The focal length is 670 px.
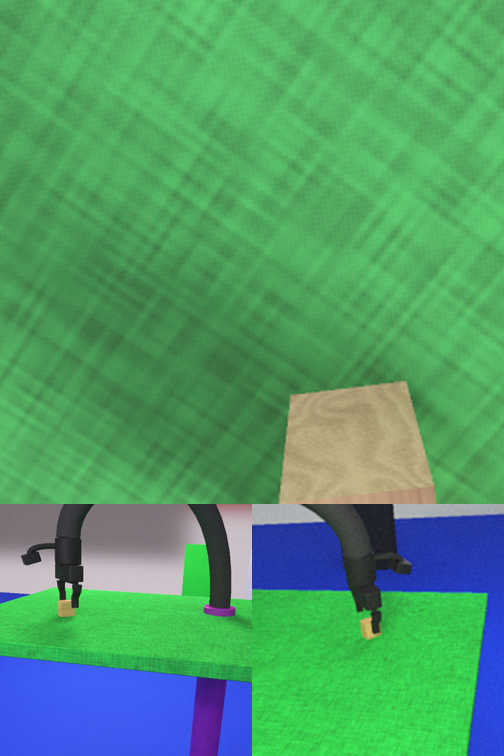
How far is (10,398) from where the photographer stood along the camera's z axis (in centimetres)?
15.1

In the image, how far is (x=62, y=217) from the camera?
0.14m

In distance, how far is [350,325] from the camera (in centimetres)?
13.9

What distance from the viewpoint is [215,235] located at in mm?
137

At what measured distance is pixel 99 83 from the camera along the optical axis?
0.13 meters

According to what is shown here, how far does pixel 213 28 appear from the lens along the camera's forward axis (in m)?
0.13

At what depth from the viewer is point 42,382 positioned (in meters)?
0.15

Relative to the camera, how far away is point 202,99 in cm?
13.1
